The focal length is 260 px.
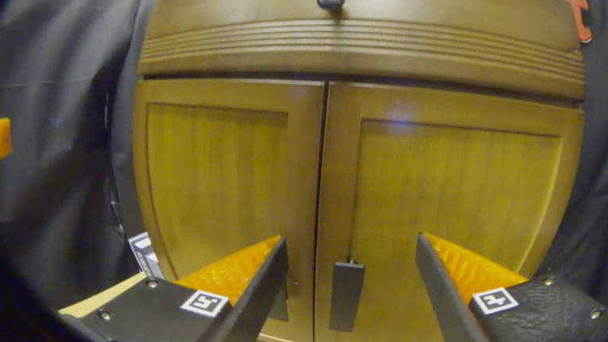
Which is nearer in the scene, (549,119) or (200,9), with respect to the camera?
(549,119)

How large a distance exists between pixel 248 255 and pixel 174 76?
23.4 centimetres

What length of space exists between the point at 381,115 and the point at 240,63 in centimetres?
14.1

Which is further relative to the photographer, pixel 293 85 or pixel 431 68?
pixel 293 85

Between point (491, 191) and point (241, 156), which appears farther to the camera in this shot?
point (241, 156)

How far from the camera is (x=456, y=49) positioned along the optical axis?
0.503ft

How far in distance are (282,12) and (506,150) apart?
0.813 ft

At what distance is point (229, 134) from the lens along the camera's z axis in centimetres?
23.2

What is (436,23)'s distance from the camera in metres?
0.154

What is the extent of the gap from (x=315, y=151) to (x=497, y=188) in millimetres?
166

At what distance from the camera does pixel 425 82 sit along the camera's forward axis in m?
0.175

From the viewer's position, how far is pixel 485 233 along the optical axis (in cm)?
18.6

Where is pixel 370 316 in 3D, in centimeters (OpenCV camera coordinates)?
(6.6, 20.0, 24.9)

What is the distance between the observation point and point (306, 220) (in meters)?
0.230

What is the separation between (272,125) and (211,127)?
2.70 inches

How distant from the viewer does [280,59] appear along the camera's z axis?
0.654ft

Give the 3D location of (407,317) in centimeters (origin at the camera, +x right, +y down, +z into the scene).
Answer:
(10.8, 20.4, 23.7)

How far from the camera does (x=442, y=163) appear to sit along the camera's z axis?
18.4 cm

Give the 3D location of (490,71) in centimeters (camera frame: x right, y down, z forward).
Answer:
(14.9, -8.8, 14.8)

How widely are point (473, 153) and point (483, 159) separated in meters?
0.012

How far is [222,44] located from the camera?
21.4cm
